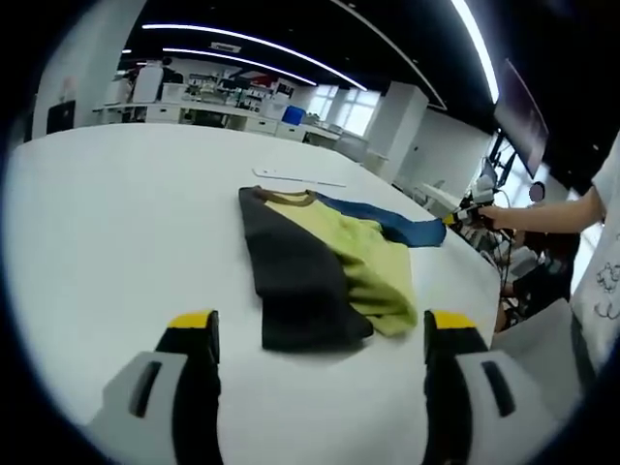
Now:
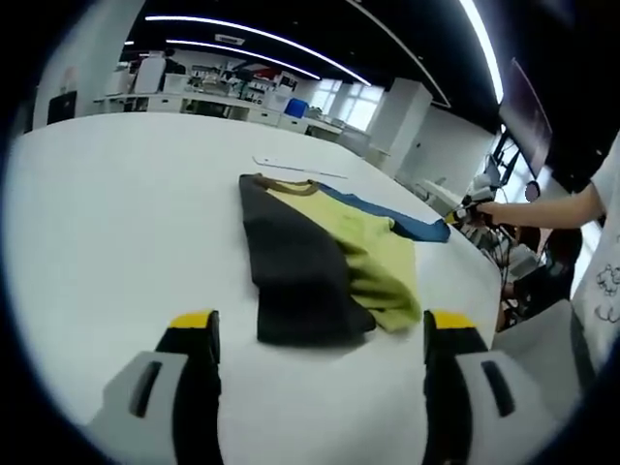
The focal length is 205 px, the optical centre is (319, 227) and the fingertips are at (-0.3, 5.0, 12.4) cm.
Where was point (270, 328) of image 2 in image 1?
[274, 336]
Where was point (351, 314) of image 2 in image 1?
[349, 321]
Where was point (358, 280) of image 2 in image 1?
[356, 288]
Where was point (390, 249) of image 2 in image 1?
[386, 257]
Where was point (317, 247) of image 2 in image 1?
[316, 259]
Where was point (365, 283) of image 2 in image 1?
[363, 291]
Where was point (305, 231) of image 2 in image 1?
[304, 242]
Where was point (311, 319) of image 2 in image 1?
[312, 327]
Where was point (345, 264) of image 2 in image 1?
[343, 275]
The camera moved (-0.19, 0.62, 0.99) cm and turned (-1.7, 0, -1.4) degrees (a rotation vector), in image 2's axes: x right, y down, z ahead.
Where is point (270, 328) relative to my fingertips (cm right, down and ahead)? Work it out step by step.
Same point in image 1: (274, 336)
Lens distortion: too large to triangulate
Estimated depth ≈ 14.4 cm
Right of the camera ≈ -3.8 cm
Down from the camera ≈ 8.0 cm
From the fingertips = (right, down, depth) − fingertips = (-3.8, 8.0, 14.4) − (-0.3, 5.0, 12.4) = (-3.5, 3.0, 2.0) cm
If I closed now, would that point be between the fingertips? no
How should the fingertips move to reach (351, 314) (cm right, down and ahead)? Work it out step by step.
Same point in image 1: (349, 321)
Lens distortion: small
Corrected for the turn = (349, 321) rotated by (1.7, 0, 1.4) degrees = (346, 314)
Shift in x = 346 − 351 = -5 px, too small to triangulate
Estimated depth ≈ 15.9 cm
Right of the camera ≈ 2.7 cm
Down from the camera ≈ 7.3 cm
From the fingertips = (right, down, depth) − fingertips = (2.7, 7.3, 15.9) − (-0.3, 5.0, 12.4) = (3.0, 2.3, 3.5) cm
If I closed now, would that point be between the fingertips? no
